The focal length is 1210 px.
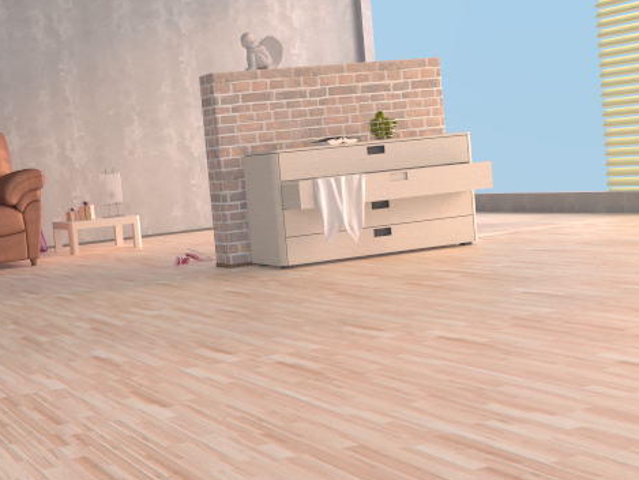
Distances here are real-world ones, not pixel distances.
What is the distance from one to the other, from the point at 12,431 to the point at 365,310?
6.12ft

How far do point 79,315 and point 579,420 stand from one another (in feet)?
9.52

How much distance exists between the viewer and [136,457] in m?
2.44

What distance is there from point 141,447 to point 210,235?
7.16m

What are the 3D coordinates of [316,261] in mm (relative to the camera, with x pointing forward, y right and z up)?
(6284, -18, -110)

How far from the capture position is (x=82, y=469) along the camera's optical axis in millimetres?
2371

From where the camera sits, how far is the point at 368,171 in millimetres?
6403

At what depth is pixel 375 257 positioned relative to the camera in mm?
6481

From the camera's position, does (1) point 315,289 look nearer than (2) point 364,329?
No

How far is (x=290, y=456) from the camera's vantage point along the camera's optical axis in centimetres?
236

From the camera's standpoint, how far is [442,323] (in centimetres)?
393

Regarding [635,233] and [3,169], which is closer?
[635,233]

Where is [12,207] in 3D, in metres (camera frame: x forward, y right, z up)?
(8.03, -2.07, 0.22)

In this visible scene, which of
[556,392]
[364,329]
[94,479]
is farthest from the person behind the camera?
[364,329]

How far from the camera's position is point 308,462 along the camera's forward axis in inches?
90.7

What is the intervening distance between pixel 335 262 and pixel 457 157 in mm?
900

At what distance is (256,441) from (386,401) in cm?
41

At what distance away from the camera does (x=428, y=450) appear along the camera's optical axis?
7.66 ft

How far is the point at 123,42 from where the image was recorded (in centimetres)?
1002

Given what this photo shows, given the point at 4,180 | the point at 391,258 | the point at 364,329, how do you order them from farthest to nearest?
the point at 4,180 → the point at 391,258 → the point at 364,329

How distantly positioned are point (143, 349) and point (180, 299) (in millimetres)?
1378

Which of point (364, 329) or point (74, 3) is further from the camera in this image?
point (74, 3)

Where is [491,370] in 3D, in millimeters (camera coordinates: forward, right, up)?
(3092, 427, -328)
